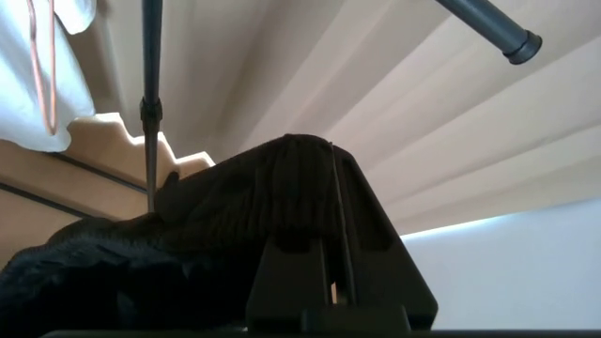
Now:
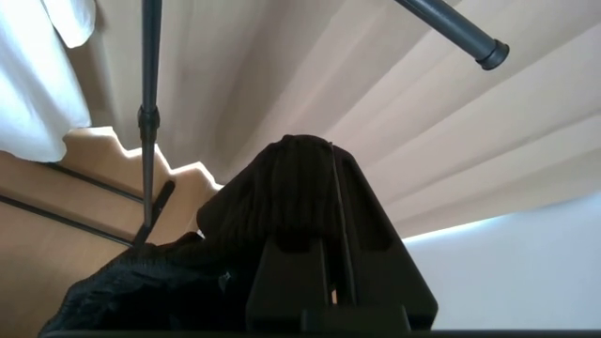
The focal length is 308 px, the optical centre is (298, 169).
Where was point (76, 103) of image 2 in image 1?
[79, 92]
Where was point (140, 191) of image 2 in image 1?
[143, 181]
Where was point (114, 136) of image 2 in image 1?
[120, 122]
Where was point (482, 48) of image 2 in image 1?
[512, 40]
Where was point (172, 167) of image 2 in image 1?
[177, 157]
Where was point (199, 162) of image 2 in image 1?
[204, 152]
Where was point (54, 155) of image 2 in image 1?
[59, 144]
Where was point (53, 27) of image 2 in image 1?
[54, 13]
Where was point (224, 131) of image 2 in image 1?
[229, 123]
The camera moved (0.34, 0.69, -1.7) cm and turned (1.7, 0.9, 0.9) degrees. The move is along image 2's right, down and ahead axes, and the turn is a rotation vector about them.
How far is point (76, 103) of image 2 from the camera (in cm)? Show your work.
Match in image 1: (79, 92)
Lens distortion: small
Without the rotation = (79, 92) rotated by (-1.7, -0.9, -0.9) degrees = (72, 104)
Shift in x = 72 - 76 = -4 px, too small to triangulate
Estimated depth ≈ 80.2 cm
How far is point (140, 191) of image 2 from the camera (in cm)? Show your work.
Match in image 1: (143, 181)
Lens distortion: small
Without the rotation = (143, 181) rotated by (-1.7, -0.9, -0.9) degrees = (137, 193)
Shift in x = 137 - 140 = -3 px, too small to triangulate
Estimated depth ≈ 120.9 cm
